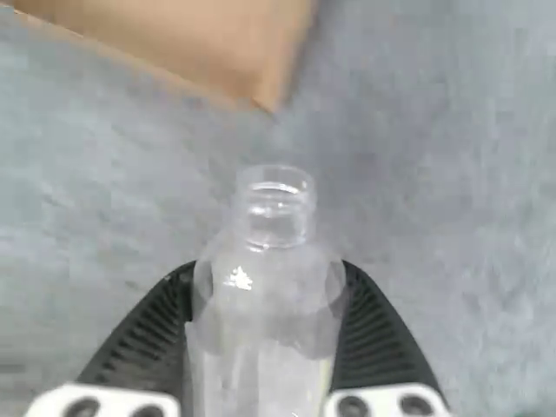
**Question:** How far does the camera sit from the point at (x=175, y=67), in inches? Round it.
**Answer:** About 8 in.

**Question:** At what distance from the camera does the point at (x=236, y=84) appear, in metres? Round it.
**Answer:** About 0.21 m.

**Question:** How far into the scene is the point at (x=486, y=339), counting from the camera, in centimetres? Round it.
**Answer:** About 27 cm.

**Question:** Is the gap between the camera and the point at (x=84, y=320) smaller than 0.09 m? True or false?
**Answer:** False.

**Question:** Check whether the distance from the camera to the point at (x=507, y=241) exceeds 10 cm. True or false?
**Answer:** True.

